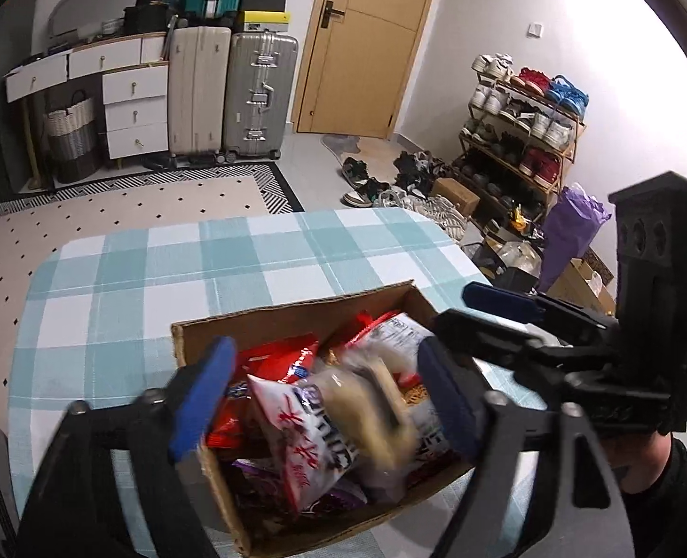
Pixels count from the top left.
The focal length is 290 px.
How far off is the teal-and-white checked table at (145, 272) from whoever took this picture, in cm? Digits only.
35.0
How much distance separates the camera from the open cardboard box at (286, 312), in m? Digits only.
0.237
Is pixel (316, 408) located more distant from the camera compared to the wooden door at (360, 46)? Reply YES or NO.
NO
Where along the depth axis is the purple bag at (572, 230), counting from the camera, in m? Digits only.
1.367
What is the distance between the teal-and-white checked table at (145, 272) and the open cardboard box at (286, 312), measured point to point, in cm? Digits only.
26.7
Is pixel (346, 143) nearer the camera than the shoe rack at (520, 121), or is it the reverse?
shoe rack at (520, 121)
